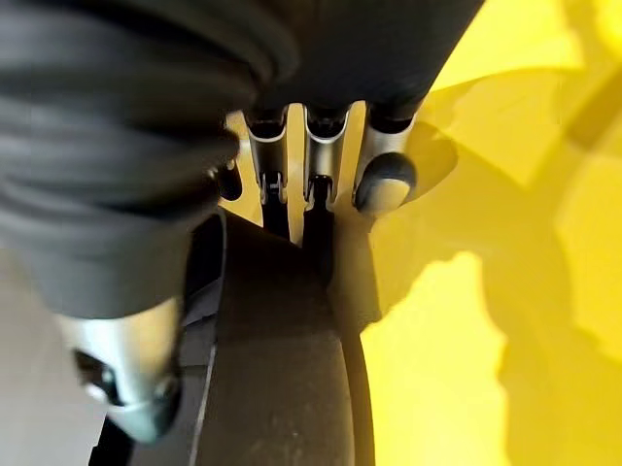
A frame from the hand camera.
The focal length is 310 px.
* **nearer item, point (606, 235) vs point (341, 273):** point (606, 235)
* **point (606, 235) distance from point (515, 291):** 0.032 m
* **true distance point (360, 246) to point (341, 273):** 0.017 m
* **line length point (348, 343) to point (112, 327):** 0.101 m
* **point (348, 343) depth value:** 0.145 m
* **point (360, 246)-point (616, 205) closer to camera:** point (616, 205)
